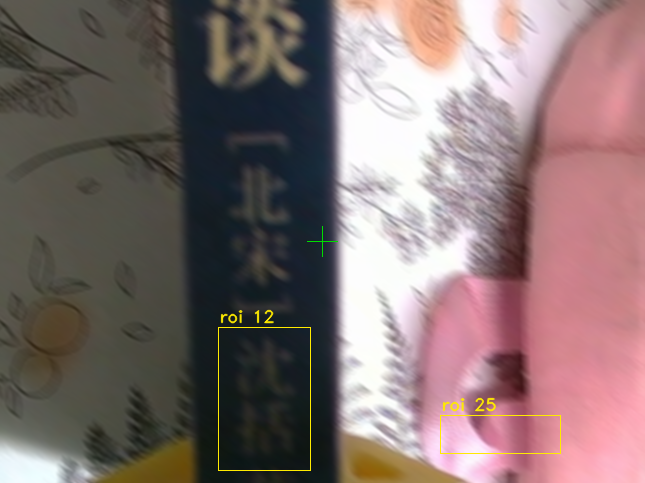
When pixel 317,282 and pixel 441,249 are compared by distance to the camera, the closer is pixel 317,282.
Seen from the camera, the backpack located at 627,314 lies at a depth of 22.0 centimeters.
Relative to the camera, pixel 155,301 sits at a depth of 16.0 centimeters.
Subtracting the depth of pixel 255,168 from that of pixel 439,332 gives 18.2 centimeters.
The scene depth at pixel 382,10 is 20.5 centimeters.
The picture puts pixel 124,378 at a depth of 15.6 centimeters.
